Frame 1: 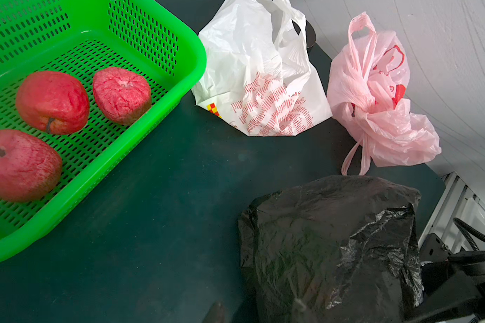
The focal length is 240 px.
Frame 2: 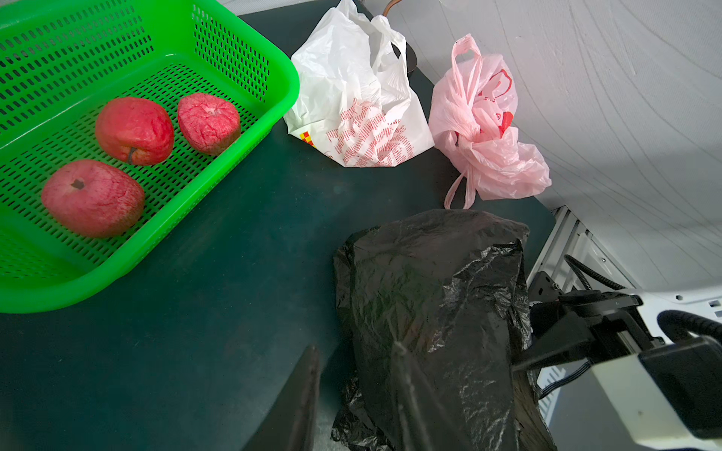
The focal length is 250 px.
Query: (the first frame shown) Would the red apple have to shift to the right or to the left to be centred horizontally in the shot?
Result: right
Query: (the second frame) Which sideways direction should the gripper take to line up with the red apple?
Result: left
